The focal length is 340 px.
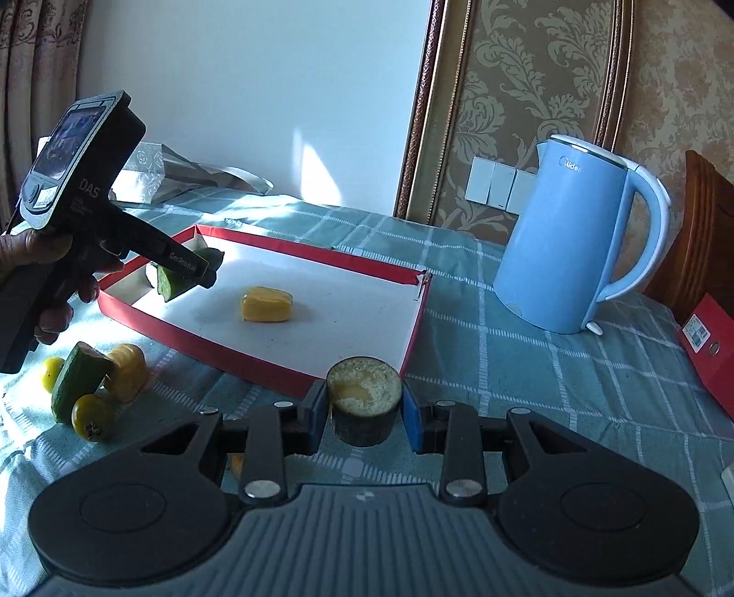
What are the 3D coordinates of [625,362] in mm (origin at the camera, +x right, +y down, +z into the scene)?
(339, 73, 348)

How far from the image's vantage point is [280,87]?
2.202 feet

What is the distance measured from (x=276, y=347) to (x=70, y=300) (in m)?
0.269

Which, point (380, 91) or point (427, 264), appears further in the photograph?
point (380, 91)

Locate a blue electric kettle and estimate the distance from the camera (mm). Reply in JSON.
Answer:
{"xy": [574, 239], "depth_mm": 339}

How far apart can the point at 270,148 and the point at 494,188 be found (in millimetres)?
535

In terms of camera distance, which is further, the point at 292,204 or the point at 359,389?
the point at 292,204

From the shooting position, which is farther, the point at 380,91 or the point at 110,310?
the point at 380,91

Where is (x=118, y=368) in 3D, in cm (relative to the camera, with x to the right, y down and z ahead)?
(-18.9, 4.8, 21.1)

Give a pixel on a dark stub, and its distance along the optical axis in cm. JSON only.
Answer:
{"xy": [364, 398], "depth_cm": 13.3}

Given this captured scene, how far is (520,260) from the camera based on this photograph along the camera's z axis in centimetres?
39.9

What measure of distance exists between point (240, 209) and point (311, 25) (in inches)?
18.53

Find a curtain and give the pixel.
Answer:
(19,69)

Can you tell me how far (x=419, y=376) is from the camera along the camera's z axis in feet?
0.968

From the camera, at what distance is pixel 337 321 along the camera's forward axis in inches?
13.29

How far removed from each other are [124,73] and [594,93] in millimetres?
1292

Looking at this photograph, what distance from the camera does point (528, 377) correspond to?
308 millimetres

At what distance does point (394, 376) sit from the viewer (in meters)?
0.141

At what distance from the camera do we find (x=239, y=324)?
312 mm

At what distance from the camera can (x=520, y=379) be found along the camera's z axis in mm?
306
